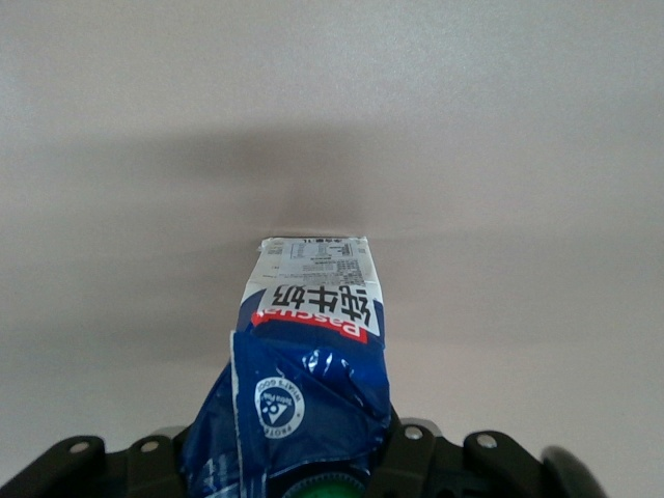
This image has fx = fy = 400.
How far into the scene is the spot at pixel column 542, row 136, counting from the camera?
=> around 261 millimetres
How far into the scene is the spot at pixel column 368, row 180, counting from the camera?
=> around 270 millimetres
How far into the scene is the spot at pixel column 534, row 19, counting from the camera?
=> around 237 millimetres
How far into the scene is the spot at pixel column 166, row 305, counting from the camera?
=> around 300 millimetres
